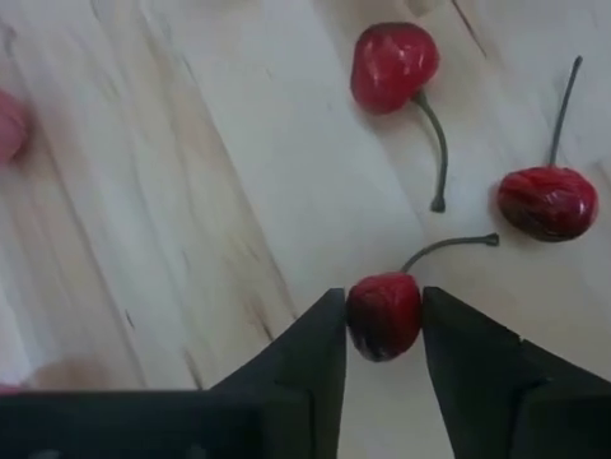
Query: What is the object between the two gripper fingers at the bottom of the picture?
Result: It is a cherry with a stem.
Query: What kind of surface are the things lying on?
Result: A pale surface with a wood-grain look
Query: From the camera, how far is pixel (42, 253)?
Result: 14.3 cm
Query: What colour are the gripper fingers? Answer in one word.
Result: Black
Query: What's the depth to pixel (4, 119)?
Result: 13.6 cm
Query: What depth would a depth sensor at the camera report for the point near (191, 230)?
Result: 13.3 cm
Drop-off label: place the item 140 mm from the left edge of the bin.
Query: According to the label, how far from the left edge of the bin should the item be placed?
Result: The item should be placed 140 mm from the left edge of the bin.
